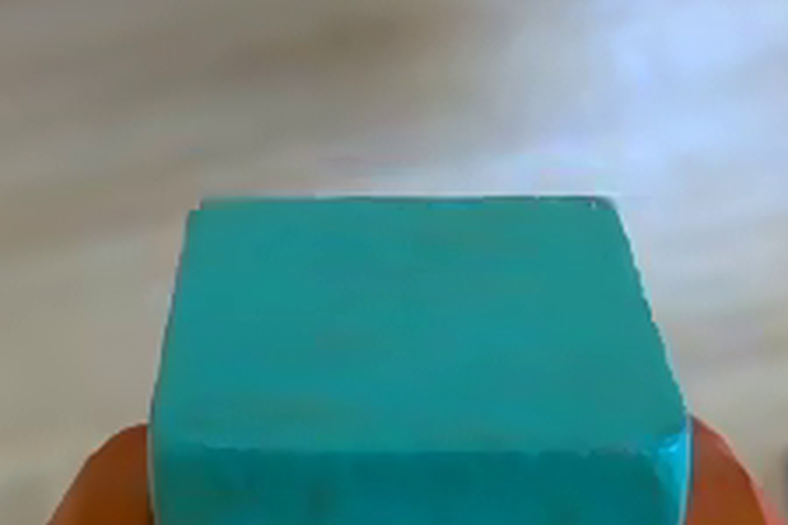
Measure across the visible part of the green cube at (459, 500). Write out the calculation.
Actual size ~ 4.0 cm
Edge pixels: (152, 500), (688, 500)
Size in the image = 688 - 152 = 536 px
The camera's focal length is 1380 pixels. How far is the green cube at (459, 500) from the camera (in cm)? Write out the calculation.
Distance from the camera = focal length * actual size / size in the image = 1380 * 4.0 / 536 = 10.3 cm
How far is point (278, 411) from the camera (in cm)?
10.4
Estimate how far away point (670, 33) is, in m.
0.196
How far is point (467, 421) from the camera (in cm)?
10.2
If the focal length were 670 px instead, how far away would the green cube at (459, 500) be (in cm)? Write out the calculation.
Distance from the camera = focal length * actual size / size in the image = 670 * 4.0 / 536 = 5.0 cm
